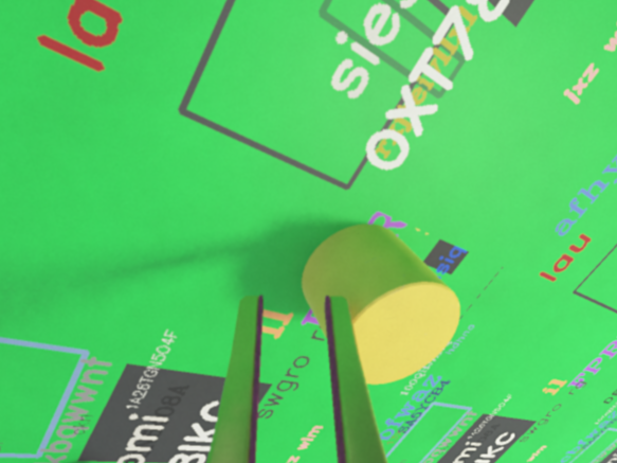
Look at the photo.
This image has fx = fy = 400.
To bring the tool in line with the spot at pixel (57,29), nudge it left.
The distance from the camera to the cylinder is 11.1 centimetres.
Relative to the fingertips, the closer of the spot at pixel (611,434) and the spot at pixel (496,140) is the spot at pixel (496,140).
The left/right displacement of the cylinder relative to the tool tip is 2.5 centimetres to the right.
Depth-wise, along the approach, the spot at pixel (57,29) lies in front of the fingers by 2.4 centimetres.
